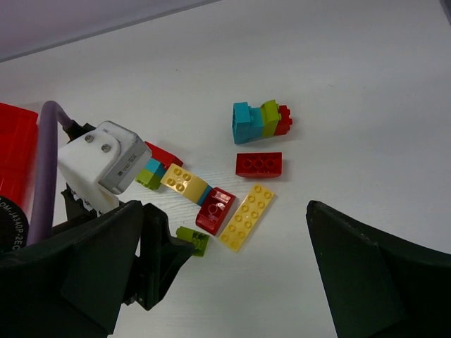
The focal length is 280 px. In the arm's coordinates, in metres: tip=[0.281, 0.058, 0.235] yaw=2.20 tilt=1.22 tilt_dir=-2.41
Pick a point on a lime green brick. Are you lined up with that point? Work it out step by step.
Lime green brick: at (271, 116)
Spot straight below the gripper: (272, 243)
Offset right in the image ≈ 0.014 m
Offset up in the image ≈ 0.158 m
Image right, in the arm's axes = (cos(yaw), sin(yaw)) = (cos(2.20), sin(2.20)) = (-0.589, 0.808)
Image up, in the arm's axes = (-sin(yaw), cos(yaw)) = (-0.808, -0.589)
Move = offset right × image right + offset up × image up = 0.014 × (-0.589, 0.808) + 0.158 × (-0.808, -0.589) = (-0.136, -0.082) m
New position = tip + move = (0.281, 0.058) + (-0.136, -0.082) = (0.145, -0.024) m
Length of the move = √((-0.136)² + (-0.082)²) = 0.159 m
Lined up (within 0.02 m)? 0.159 ≥ 0.02, so no
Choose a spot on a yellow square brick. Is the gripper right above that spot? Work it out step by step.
Yellow square brick: at (182, 181)
Spot straight below the gripper: (272, 243)
Offset right in the image ≈ -0.106 m
Offset up in the image ≈ 0.076 m
Image right, in the arm's axes = (cos(yaw), sin(yaw)) = (cos(2.20), sin(2.20)) = (-0.589, 0.808)
Image up, in the arm's axes = (-sin(yaw), cos(yaw)) = (-0.808, -0.589)
Move = offset right × image right + offset up × image up = -0.106 × (-0.589, 0.808) + 0.076 × (-0.808, -0.589) = (0.001, -0.130) m
New position = tip + move = (0.281, 0.058) + (0.001, -0.130) = (0.282, -0.072) m
Length of the move = √(0.001² + (-0.130)²) = 0.130 m
Lined up (within 0.02 m)? 0.130 ≥ 0.02, so no
